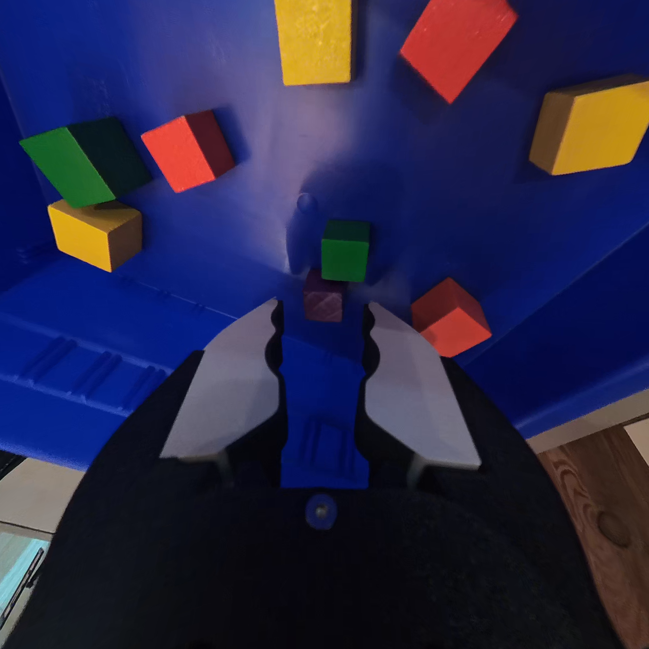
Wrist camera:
Operator: Give the depth of the purple cube at x=322, y=305 relative to the camera. Measure in centimetres.
Robot: 13.8 cm
Operator: Next: depth of the point at x=199, y=287 minus depth of the point at x=403, y=113. Measure in centimetres.
Robot: 7.3 cm
Operator: Need depth of the green cube at x=344, y=253 from the camera. Measure in centimetres.
Robot: 11.6 cm
Operator: How much distance separates the camera from the blue box at x=526, y=267 (centimetres)?
Robot: 12.9 cm
Operator: From this vantage point, how far off is the point at x=354, y=157 (centimetres)?
Robot: 10.9 cm
Operator: What is the distance between the blue box at x=526, y=267 and the purple cube at x=322, y=305, measured point to point (centimetres)?
Robot: 9.8 cm
Operator: If you measured from the camera, would the point at x=379, y=388 or the point at x=624, y=403 be closer?
Robot: The point at x=379, y=388
